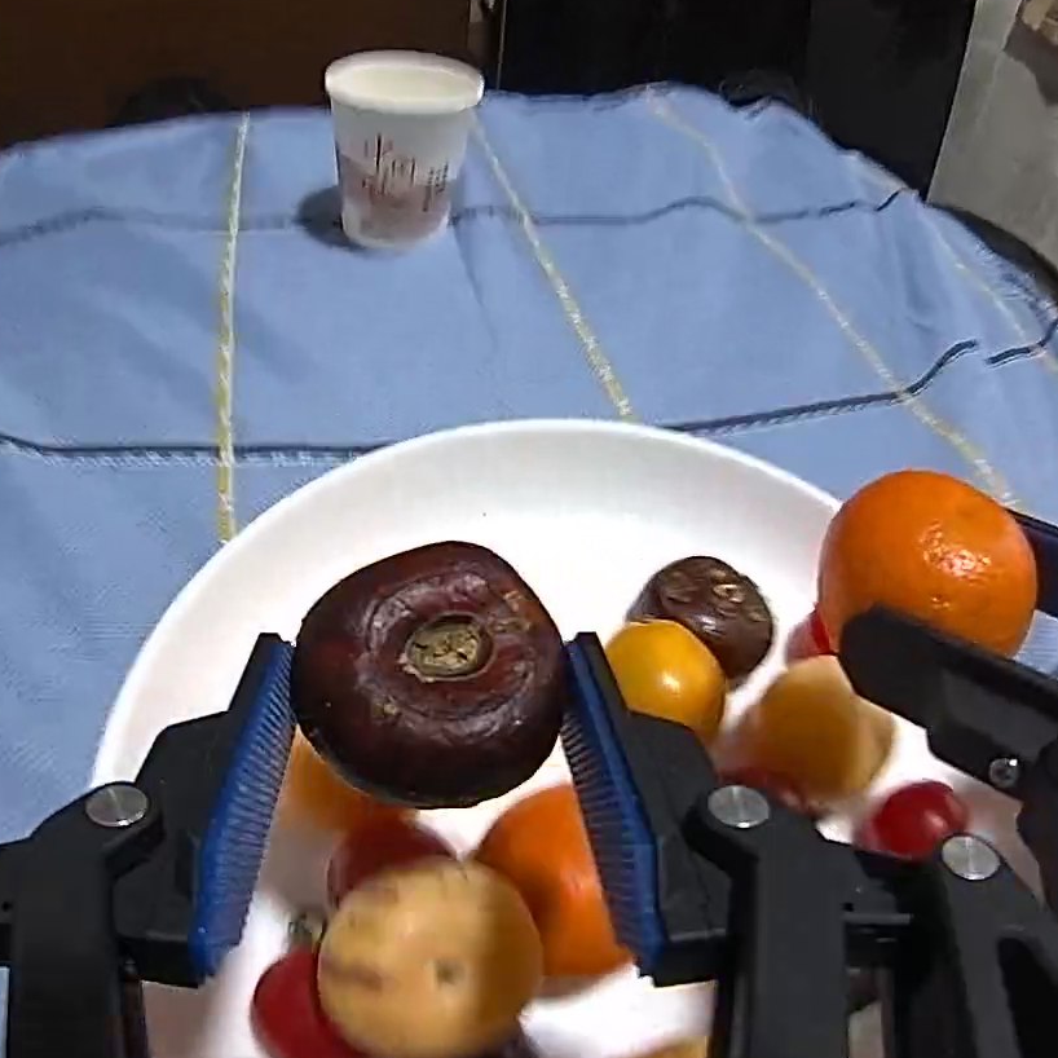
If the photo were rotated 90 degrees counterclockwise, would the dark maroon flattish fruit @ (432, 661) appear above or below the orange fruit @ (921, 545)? below
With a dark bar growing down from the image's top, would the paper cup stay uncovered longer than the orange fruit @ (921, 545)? no
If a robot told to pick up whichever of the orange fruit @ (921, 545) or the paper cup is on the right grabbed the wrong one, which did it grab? the paper cup
